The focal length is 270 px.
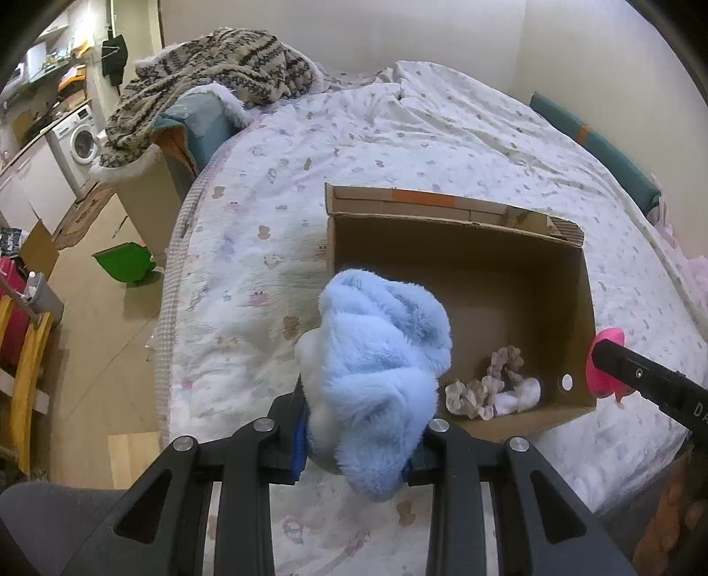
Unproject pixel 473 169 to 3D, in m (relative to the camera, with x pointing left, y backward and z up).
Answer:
(-0.291, -0.545, 0.312)

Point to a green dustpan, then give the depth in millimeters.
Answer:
[126, 264], 783 millimeters

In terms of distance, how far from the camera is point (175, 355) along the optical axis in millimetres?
275

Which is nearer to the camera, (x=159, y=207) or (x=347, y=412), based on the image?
(x=347, y=412)

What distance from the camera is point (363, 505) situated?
0.206m

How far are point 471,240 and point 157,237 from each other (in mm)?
922

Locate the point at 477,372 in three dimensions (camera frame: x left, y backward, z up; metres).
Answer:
(-0.145, -0.280, -0.081)

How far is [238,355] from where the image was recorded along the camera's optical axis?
0.283m

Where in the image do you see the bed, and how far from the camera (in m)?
(275, 186), 0.419 m

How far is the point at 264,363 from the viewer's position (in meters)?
0.289

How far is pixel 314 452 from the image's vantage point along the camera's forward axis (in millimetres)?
80

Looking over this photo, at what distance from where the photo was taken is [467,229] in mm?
215

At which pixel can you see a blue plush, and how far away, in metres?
(381, 372), 0.077 metres

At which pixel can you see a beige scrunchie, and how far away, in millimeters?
(487, 381), 249 millimeters

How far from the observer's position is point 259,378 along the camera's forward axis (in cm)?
27.8

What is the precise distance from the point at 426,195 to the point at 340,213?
0.222 metres

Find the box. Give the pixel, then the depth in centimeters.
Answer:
[460, 284], 30.5 centimeters

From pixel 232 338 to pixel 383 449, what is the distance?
0.853 ft

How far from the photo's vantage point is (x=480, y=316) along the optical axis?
297 millimetres

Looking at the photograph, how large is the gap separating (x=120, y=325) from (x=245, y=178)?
0.921m

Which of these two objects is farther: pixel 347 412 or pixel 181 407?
pixel 181 407

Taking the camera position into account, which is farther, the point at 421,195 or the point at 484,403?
the point at 421,195
